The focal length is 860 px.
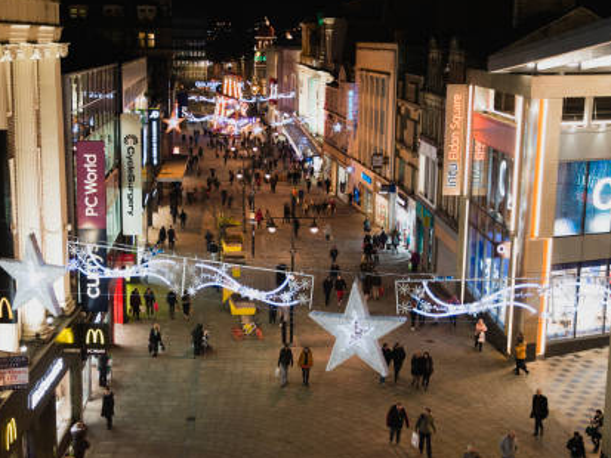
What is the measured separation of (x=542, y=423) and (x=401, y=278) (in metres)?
15.9

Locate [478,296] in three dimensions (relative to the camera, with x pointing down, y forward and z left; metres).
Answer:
(2.38, 30.50, -6.10)

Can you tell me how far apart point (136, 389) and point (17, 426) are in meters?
7.67

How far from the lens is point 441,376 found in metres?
24.8

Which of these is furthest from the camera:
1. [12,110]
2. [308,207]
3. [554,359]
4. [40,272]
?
[308,207]

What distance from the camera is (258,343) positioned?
27700 millimetres

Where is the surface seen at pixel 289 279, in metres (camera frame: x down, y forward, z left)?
(1.80, 30.26, 0.58)

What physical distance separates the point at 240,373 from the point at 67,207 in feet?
24.2

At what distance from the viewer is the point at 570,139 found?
25464mm

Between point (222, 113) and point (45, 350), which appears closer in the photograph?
point (45, 350)

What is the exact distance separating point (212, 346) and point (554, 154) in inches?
468

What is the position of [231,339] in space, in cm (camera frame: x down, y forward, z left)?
(363, 2810, 244)

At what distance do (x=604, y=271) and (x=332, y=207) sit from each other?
2496cm

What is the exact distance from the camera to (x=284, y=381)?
23874mm

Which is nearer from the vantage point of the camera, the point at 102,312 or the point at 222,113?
the point at 102,312

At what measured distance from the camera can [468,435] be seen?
20.8m

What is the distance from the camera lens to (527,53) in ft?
74.8

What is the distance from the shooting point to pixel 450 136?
30171 mm

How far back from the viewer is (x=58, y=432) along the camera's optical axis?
2023cm

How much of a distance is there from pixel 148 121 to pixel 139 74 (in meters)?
2.56

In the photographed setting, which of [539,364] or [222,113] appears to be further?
[222,113]

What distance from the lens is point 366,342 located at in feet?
51.3

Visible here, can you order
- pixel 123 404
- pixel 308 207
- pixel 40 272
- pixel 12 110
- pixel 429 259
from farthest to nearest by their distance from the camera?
pixel 308 207
pixel 429 259
pixel 123 404
pixel 12 110
pixel 40 272
